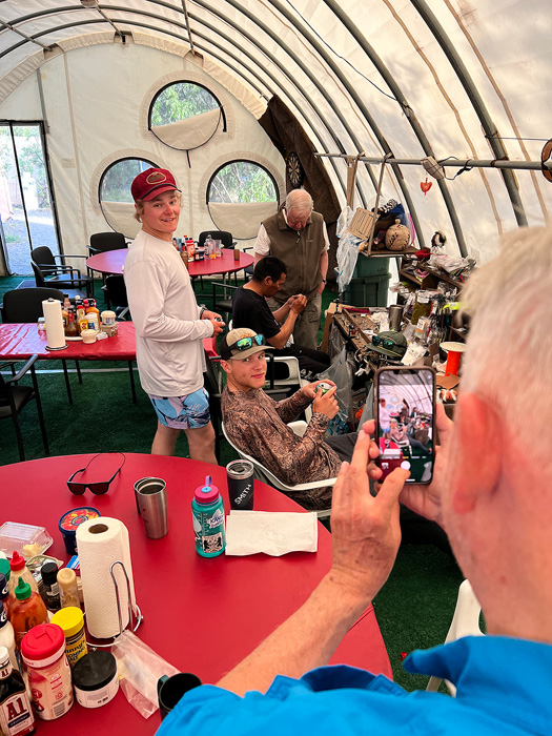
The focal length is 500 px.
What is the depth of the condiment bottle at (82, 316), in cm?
439.8
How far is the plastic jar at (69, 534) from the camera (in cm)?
176.3
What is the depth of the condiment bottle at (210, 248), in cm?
810.2
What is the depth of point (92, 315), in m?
4.449
